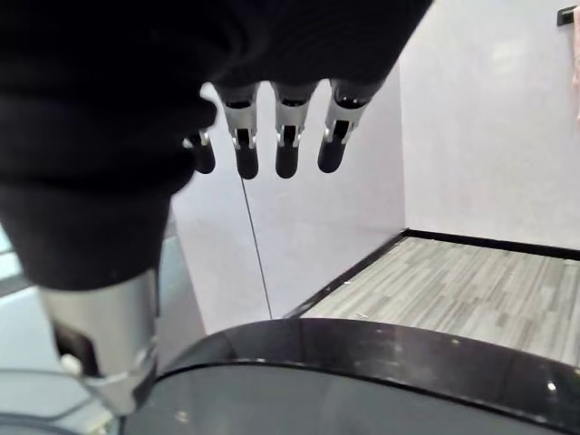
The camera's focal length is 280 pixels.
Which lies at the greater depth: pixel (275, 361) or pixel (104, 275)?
pixel (275, 361)

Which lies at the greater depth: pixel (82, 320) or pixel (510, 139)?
pixel (510, 139)

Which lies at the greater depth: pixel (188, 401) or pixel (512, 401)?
pixel (188, 401)

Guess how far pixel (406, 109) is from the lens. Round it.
around 131cm

